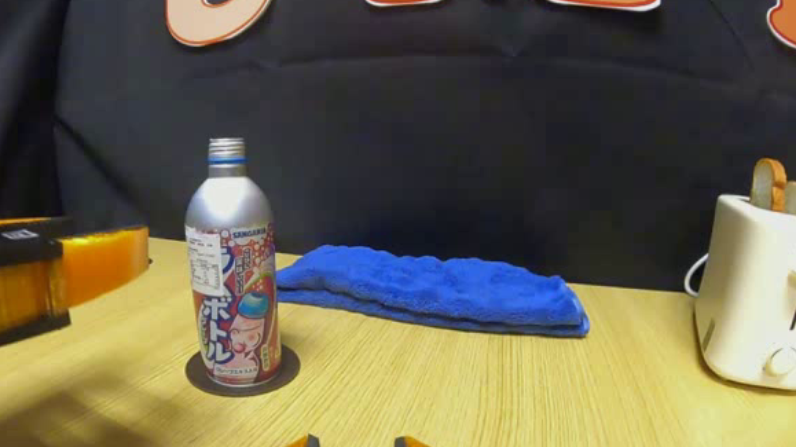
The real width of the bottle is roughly 5.8 cm.
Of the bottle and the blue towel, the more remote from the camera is the blue towel.
